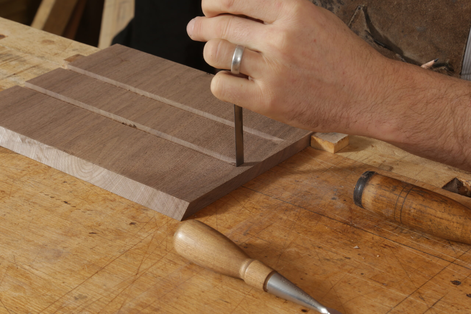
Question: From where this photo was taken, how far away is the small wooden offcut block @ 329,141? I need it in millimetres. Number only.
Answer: 664

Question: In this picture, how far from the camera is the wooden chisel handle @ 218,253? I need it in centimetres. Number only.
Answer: 52.3

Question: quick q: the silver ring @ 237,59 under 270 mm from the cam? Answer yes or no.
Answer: no

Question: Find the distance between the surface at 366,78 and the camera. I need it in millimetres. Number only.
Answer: 581

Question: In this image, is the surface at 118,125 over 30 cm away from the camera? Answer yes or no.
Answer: yes

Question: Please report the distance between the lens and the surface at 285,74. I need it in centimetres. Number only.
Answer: 56.6

